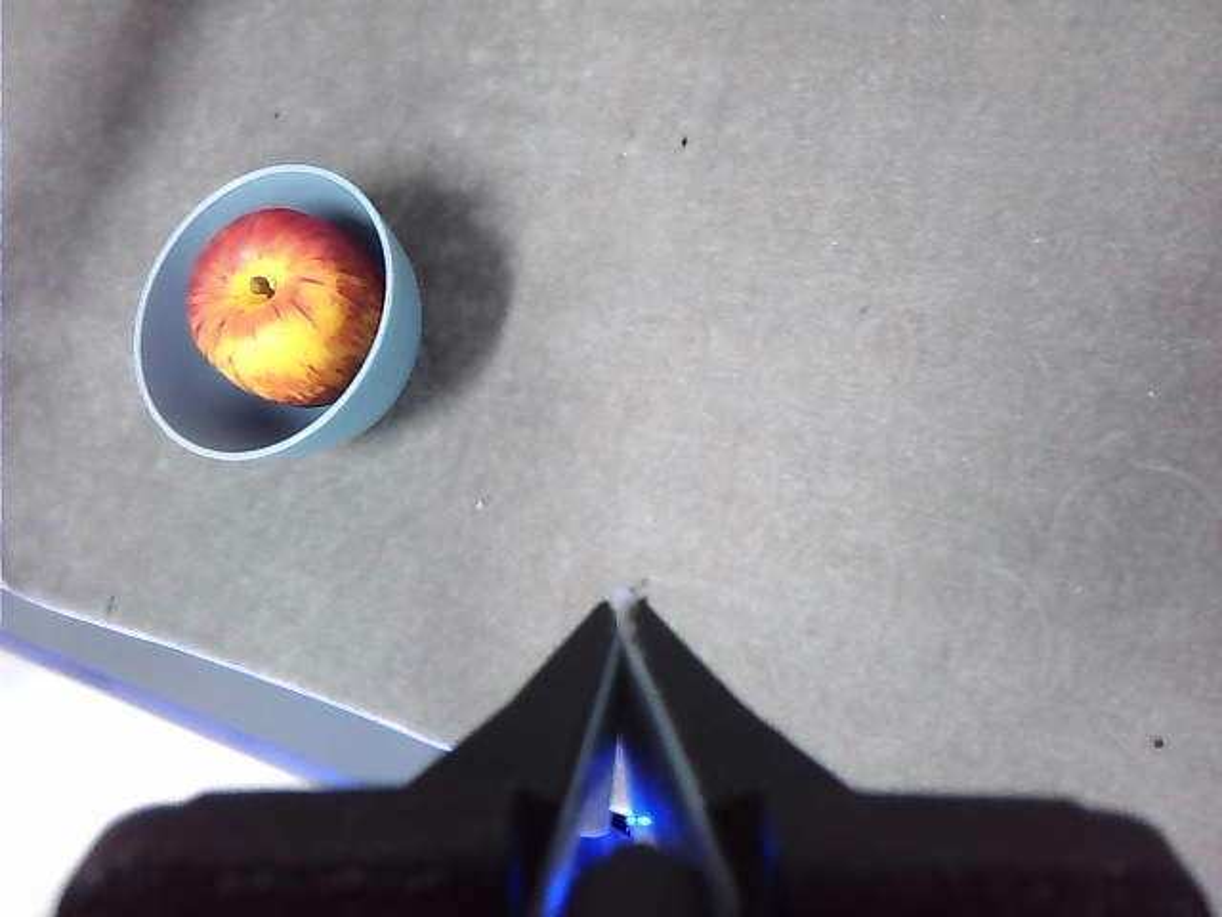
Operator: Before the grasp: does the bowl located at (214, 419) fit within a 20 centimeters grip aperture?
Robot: yes
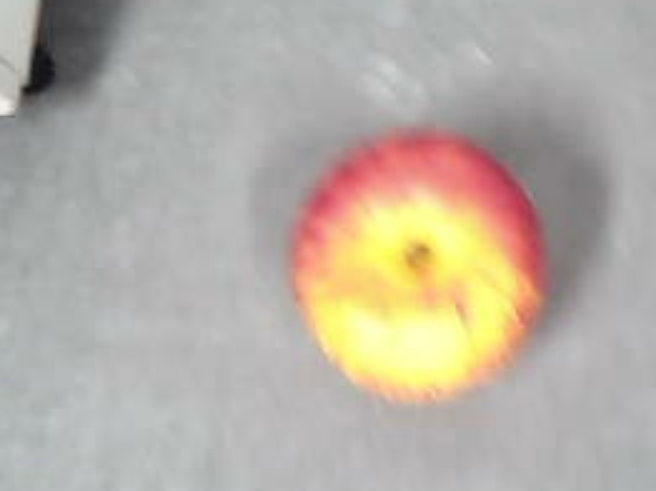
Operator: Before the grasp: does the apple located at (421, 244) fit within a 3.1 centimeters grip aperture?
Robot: no
